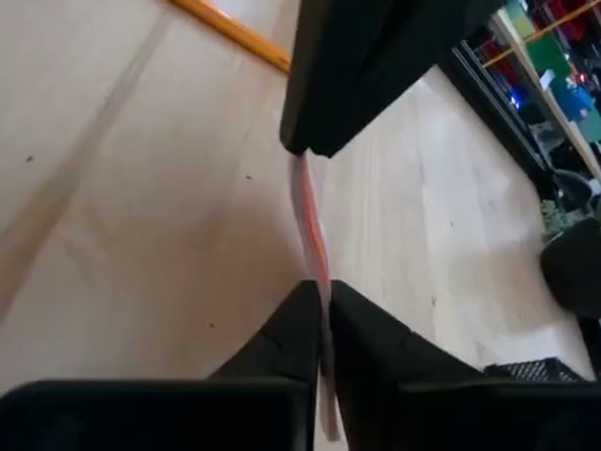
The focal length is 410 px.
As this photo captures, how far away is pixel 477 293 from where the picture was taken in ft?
0.914

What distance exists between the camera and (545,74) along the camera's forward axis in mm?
2085

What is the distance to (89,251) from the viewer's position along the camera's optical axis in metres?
0.102

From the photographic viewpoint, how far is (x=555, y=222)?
498mm

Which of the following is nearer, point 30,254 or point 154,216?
point 30,254

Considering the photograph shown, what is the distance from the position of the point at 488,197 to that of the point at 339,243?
0.254 meters

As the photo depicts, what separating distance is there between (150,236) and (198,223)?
18 mm

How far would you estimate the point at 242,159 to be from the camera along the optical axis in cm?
15.8

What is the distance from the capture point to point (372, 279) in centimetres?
19.3

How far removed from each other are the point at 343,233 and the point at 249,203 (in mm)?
56

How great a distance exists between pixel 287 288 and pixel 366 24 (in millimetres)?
98

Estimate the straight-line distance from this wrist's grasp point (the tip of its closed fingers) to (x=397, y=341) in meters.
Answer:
0.041

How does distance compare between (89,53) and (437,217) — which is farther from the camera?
(437,217)

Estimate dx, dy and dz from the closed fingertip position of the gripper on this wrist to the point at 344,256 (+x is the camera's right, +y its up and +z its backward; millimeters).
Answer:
(15, 5, -75)

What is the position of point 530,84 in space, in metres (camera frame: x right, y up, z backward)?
(1.132, 0.696, -2.045)

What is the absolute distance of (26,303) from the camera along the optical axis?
8.7cm

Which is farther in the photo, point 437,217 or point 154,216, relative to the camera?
point 437,217

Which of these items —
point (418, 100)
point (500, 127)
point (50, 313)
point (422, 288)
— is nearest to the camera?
point (50, 313)

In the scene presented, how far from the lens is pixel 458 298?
0.255 meters

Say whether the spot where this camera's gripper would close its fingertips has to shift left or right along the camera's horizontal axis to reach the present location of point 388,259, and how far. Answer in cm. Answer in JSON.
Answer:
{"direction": "right", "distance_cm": 4.0}

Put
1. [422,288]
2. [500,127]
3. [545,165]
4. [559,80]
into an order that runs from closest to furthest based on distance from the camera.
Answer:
[422,288], [500,127], [545,165], [559,80]

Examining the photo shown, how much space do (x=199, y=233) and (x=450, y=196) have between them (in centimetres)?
23.3

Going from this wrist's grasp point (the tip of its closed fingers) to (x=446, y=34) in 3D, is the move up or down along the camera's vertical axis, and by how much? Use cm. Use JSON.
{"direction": "up", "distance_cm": 5.4}

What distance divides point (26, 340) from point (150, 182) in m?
0.056

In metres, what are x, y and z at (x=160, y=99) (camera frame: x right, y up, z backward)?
(-0.049, 0.044, -0.138)

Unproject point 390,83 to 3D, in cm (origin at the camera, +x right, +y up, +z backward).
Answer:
(1.7, 2.8, -8.0)

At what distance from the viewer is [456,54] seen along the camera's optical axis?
0.425 meters
